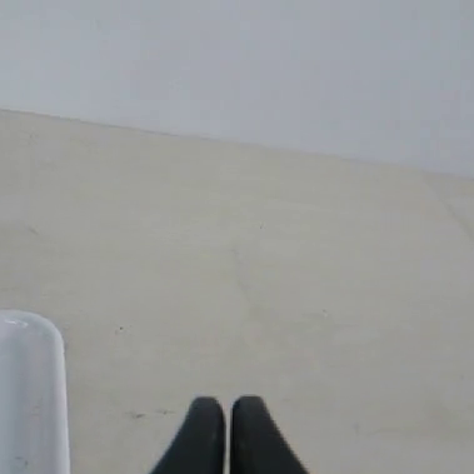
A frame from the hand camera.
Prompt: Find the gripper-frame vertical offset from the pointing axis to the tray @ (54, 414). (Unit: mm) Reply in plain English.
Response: The up/down move of the end effector in its own frame that lines it up with the tray @ (54, 414) is 116 mm down.

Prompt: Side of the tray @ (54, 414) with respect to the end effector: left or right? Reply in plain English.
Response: To bring the tool in line with the tray @ (54, 414), nudge it left.

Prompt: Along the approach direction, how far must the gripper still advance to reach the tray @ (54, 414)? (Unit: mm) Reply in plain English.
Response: Counting only the direction the gripper points, the tray @ (54, 414) is ahead of the jaw tips by 186 mm.

